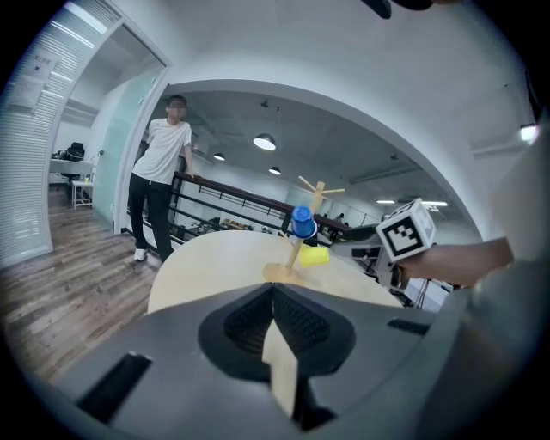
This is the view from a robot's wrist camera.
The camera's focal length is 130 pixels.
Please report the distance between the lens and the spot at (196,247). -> 41.7 cm
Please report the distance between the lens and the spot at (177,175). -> 116.3 cm
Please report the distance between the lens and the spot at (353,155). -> 360.9 cm
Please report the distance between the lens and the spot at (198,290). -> 25.2 cm
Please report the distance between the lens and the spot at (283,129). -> 354.8 cm
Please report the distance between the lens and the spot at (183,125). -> 98.8 cm
